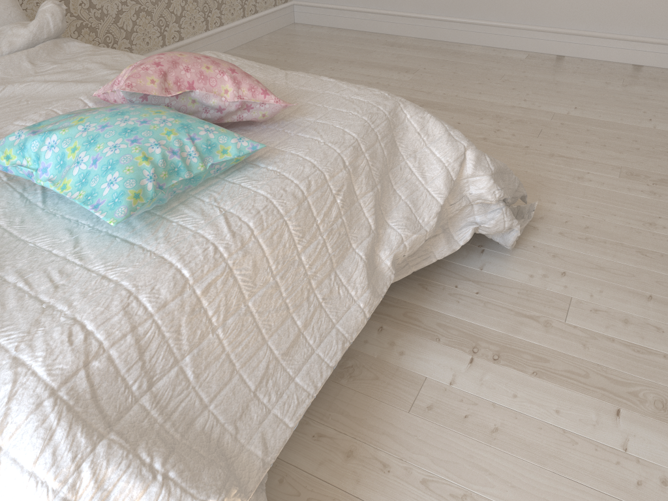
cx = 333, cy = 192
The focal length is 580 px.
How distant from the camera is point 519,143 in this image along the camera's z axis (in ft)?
7.90

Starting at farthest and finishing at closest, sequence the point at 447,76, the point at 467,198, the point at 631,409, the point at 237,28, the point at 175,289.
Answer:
the point at 237,28 > the point at 447,76 > the point at 467,198 > the point at 631,409 > the point at 175,289

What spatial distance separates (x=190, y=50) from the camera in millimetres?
3347

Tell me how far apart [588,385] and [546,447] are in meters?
0.21

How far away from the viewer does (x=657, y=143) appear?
239 centimetres

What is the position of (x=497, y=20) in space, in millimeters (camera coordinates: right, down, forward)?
(1014, -1067, 3572)

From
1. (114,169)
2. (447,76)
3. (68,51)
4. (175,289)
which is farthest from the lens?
(447,76)

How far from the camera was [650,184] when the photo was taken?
6.89 ft

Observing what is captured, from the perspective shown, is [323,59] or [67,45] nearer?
[67,45]

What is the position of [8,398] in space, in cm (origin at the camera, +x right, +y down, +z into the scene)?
(-39, 25, 69)

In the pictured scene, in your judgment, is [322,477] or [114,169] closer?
[114,169]

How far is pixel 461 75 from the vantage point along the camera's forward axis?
3179 mm

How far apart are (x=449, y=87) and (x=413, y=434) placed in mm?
2148

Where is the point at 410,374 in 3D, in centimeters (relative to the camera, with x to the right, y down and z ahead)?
(18, 42, 134)

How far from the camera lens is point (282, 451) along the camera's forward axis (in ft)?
3.83

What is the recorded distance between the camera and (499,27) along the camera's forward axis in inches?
141

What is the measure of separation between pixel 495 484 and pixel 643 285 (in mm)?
807

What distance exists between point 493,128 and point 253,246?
1.80m

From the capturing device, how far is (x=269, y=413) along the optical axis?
3.04ft

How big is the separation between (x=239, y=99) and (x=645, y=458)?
43.4 inches

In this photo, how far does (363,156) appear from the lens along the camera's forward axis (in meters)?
1.31

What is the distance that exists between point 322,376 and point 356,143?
20.6 inches

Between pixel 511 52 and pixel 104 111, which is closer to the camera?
pixel 104 111
